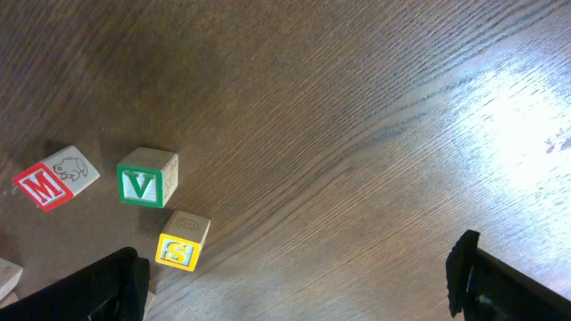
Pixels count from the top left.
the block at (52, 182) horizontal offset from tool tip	left 156 mm
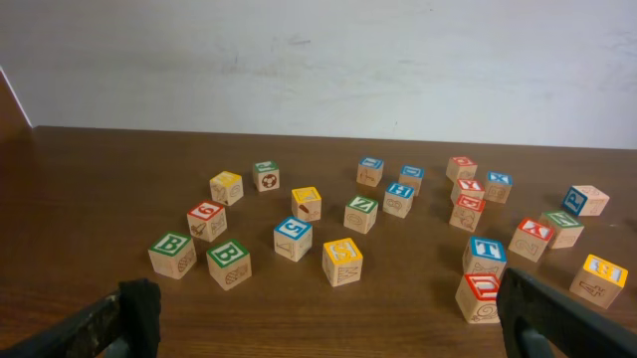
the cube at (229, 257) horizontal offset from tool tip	left 82 mm
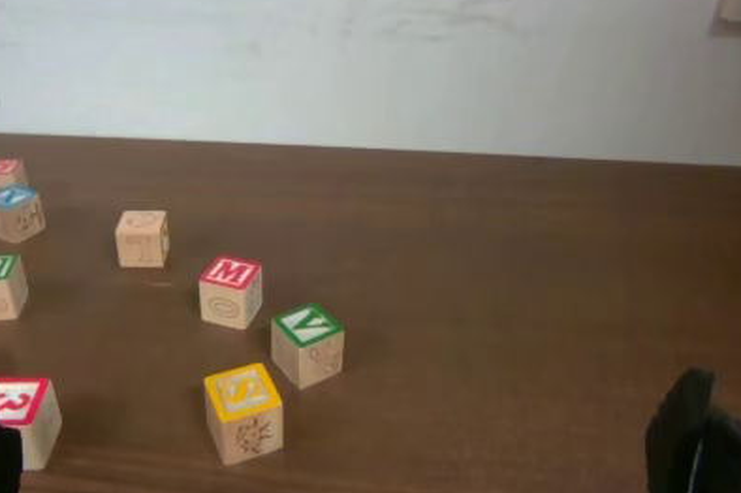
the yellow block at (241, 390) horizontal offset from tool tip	left 29 mm
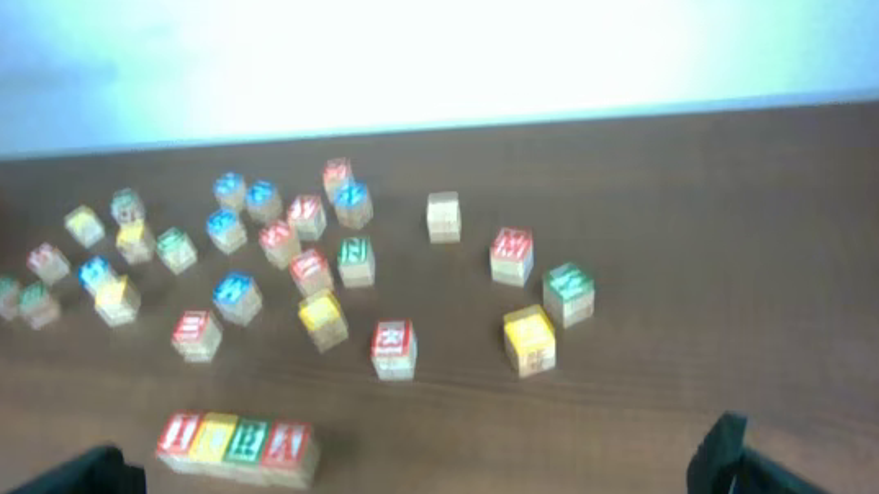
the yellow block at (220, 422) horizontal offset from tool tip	left 130 mm
